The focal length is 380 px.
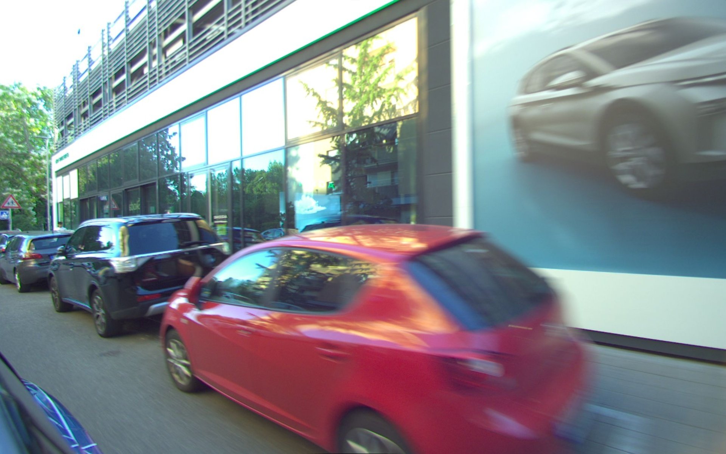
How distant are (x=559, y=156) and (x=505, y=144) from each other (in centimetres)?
68

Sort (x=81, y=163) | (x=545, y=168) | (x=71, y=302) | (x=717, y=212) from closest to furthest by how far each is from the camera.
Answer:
(x=717, y=212) → (x=545, y=168) → (x=71, y=302) → (x=81, y=163)

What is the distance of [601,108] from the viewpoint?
411cm

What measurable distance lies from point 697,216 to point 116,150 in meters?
17.9

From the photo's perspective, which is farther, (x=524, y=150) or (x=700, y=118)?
(x=524, y=150)

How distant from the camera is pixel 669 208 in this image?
3.74 m

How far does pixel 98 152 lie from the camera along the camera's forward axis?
1698cm

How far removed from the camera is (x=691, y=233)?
3.62 meters

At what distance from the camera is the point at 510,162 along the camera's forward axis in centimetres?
478

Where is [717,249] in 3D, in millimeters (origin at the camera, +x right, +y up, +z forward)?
(3354, -218, 3515)

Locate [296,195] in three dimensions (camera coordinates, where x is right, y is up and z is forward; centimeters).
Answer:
(-629, 307, 3909)

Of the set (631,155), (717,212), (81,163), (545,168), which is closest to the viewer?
(717,212)

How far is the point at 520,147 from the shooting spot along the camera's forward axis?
4649 mm

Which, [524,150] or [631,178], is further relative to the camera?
[524,150]

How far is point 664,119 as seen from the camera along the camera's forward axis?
12.3 feet

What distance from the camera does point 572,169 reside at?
430cm

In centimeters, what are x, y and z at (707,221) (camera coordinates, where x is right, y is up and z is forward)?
(331, 4, 356)

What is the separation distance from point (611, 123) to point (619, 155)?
343 mm

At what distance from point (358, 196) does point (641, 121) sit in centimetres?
2165

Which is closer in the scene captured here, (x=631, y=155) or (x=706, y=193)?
(x=706, y=193)

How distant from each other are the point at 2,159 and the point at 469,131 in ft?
117

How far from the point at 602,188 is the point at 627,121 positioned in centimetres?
70

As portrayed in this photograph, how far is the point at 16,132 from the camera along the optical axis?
3239 centimetres
